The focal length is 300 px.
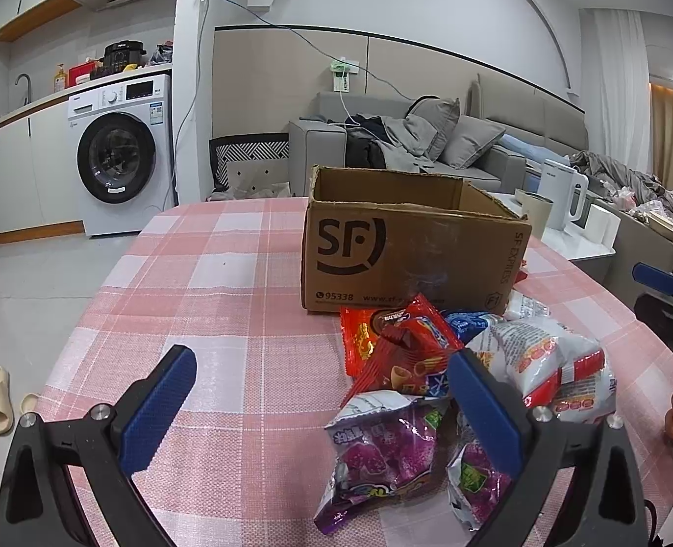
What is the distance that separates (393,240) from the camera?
0.941 ft

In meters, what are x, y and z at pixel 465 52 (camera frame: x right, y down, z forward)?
(1.320, -2.160, 2.208)

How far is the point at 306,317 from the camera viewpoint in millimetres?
339

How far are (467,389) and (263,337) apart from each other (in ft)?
0.818

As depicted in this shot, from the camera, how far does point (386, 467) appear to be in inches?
5.44

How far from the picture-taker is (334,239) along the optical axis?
0.282 metres

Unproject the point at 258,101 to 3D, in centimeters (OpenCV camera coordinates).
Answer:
(-63.3, -142.1, 215.2)

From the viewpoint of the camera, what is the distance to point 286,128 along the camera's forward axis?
7.623 ft

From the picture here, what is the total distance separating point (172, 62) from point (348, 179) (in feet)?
5.976

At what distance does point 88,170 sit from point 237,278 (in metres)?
1.940

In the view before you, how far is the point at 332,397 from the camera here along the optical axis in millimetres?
249

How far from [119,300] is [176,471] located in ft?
0.845

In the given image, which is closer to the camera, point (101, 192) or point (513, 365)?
point (513, 365)

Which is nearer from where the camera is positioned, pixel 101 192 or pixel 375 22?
pixel 101 192

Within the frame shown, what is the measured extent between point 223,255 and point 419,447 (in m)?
0.398

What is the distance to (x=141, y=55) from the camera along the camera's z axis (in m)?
1.551

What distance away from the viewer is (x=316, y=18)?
1877 mm

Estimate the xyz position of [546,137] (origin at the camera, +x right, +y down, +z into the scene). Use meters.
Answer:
(2.485, -1.543, 2.645)

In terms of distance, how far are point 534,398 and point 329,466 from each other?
0.154 meters

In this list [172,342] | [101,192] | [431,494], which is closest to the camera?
[431,494]

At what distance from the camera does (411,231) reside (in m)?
0.284

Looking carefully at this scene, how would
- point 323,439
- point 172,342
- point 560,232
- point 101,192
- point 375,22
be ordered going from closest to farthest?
point 323,439 < point 172,342 < point 560,232 < point 101,192 < point 375,22

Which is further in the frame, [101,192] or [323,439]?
[101,192]
